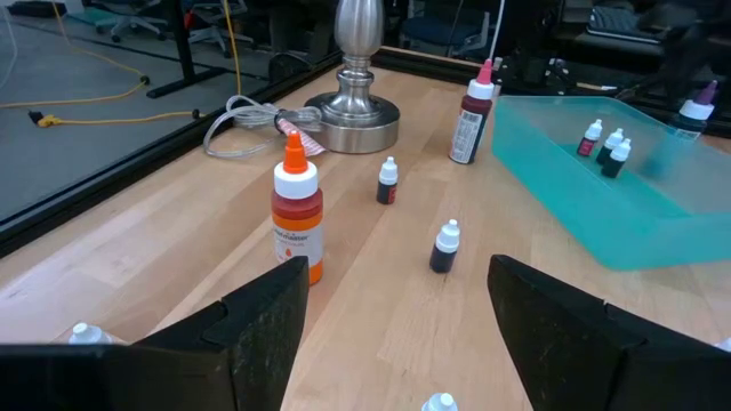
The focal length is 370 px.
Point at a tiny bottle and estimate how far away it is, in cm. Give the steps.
Location: (390, 169)
Edges: (385, 204), (390, 156)
Size in pixels = √((390 − 385)² + (204 − 156)²) = 48 px
Actual size ≈ 4.9 cm
Distance = focal length × actual size / size in pixels = 370 × 4.9 / 48 = 37.8 cm
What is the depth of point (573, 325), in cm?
6.9
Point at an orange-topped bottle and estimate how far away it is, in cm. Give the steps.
Location: (295, 194)
Edges: (272, 208), (322, 208)
Size in pixels = 322 − 272 = 50 px
Actual size ≈ 3.3 cm
Distance = focal length × actual size / size in pixels = 370 × 3.3 / 50 = 24.4 cm
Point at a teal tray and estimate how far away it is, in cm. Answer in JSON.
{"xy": [648, 217], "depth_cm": 28.7}
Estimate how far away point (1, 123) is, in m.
2.235
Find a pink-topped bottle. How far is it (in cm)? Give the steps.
Location: (478, 98)
Edges: (459, 163), (489, 59)
Size in pixels = √((489 − 459)² + (163 − 59)²) = 108 px
Actual size ≈ 12.0 cm
Distance = focal length × actual size / size in pixels = 370 × 12.0 / 108 = 41.1 cm
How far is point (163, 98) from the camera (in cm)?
274.4
